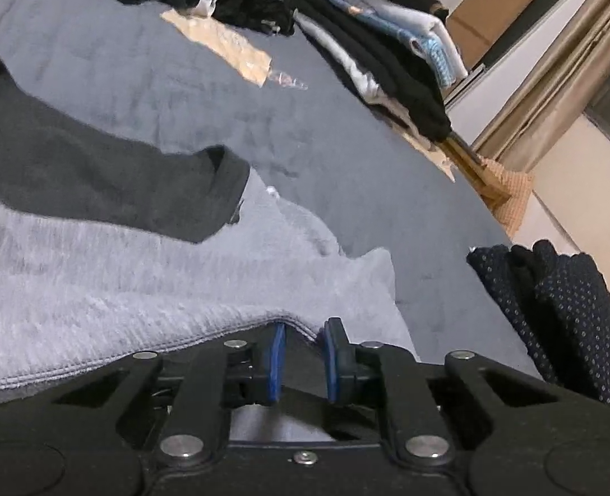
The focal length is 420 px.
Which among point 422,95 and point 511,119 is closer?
point 422,95

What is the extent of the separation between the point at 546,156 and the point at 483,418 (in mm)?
1774

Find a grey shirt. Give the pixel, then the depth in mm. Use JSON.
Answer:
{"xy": [42, 280], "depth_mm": 172}

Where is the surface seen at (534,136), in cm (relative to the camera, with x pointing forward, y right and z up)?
(146.0, 91.9, 43.6)

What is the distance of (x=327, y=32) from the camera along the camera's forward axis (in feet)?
3.116

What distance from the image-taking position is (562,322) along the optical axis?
447 millimetres

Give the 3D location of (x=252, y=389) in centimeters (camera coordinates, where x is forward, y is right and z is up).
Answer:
(9.4, -1.2, -3.3)

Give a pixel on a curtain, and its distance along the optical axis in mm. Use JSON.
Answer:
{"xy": [603, 22], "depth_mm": 1165}

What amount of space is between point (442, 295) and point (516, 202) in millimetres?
1198

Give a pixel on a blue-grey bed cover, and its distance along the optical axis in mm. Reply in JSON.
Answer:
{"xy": [183, 78], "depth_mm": 411}

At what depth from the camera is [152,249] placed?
9.04 inches

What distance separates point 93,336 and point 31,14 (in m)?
0.353

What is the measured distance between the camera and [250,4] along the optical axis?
0.716 metres

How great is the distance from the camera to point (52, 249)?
7.35 inches

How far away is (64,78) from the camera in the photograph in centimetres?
27.9

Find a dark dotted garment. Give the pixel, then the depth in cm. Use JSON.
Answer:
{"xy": [569, 314], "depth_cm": 44.3}

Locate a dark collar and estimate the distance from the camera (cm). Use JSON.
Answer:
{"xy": [98, 168], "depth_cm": 24.0}

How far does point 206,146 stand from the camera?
0.352 meters

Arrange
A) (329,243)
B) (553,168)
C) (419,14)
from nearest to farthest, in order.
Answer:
(329,243) < (419,14) < (553,168)

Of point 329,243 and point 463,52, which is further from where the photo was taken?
point 463,52

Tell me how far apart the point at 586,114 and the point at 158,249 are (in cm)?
178.0

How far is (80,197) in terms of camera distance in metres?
0.220
